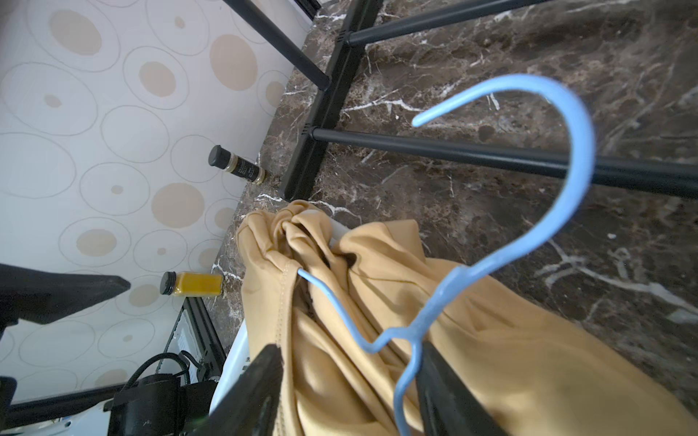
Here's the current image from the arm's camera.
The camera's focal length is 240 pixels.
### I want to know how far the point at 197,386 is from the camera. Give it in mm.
Close to 414 millimeters.

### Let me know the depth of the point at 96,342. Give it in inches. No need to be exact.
The camera is 22 inches from the point at 96,342.

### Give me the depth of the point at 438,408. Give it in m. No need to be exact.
Looks like 0.07 meters.

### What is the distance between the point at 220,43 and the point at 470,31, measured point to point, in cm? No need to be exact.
Estimated: 51 centimeters.

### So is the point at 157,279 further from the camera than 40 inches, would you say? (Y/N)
N

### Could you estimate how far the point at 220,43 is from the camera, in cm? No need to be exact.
Depth: 53 centimeters.

